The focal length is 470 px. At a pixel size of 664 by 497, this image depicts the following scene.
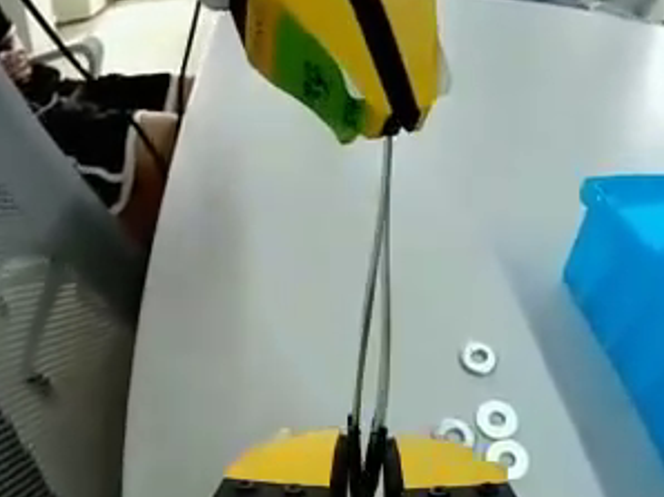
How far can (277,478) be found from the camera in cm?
9.3

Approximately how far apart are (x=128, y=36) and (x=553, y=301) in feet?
11.057

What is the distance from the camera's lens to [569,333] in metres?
0.181

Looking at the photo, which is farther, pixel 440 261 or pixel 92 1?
pixel 92 1

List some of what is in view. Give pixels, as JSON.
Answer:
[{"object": "tweezers", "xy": [375, 281]}]

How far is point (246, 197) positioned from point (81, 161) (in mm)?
540

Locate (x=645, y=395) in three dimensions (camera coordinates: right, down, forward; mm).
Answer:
(117, 58, 144)

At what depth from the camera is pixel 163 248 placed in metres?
0.222

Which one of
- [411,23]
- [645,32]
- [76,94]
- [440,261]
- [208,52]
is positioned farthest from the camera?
[76,94]

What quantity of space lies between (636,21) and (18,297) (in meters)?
1.062

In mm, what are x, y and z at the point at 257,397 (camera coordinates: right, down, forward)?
(-27, 54, 162)

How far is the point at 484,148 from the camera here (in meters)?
0.298

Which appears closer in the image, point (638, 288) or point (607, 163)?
point (638, 288)

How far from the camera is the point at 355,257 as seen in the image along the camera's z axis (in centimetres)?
21.8

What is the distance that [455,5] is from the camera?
63.3cm

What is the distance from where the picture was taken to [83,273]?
0.911 feet

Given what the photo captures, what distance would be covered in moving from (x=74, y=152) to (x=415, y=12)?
70.7 centimetres

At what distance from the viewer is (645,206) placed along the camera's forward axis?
0.186m
